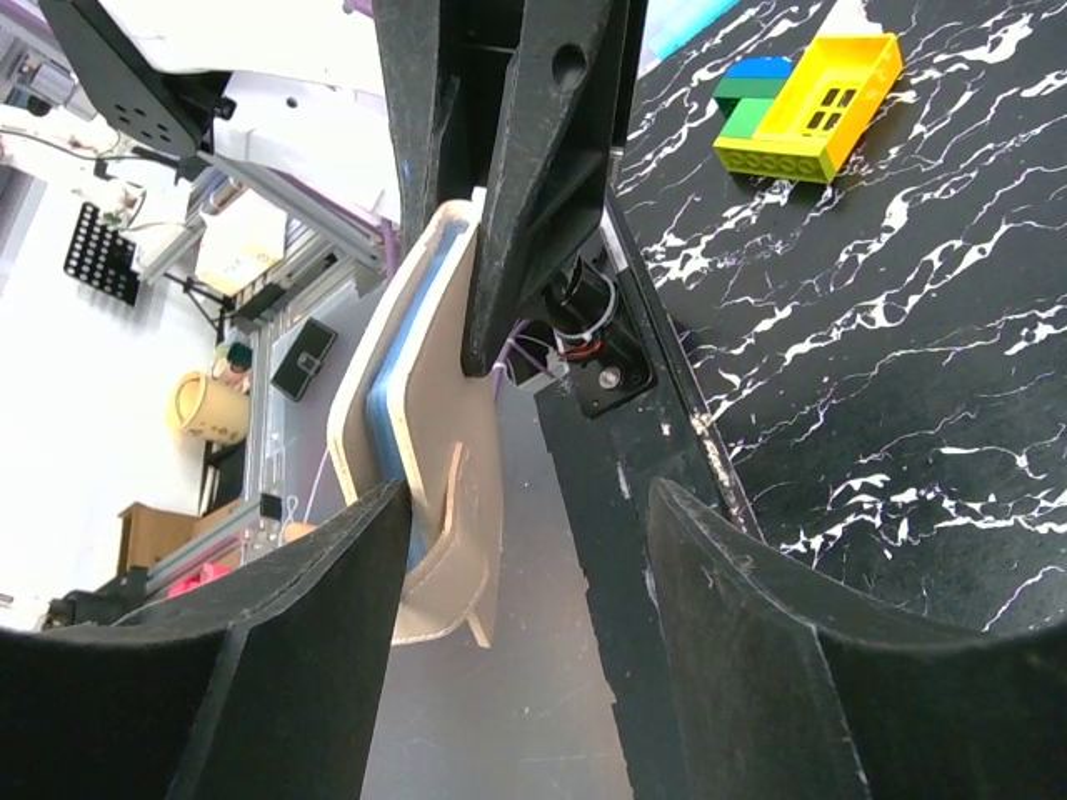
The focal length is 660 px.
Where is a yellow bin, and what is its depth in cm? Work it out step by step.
Pixel: (205, 409)
Endpoints: (203, 437), (217, 381)
Span in pixels = √((217 − 203)² + (437 − 381)²) = 58 px
Actual span ≈ 22.1 cm
Depth = focal length × actual span / span in pixels = 660 × 22.1 / 58 = 251.5 cm
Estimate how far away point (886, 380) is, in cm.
41.5
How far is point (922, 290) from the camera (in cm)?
42.2
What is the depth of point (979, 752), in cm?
4.5
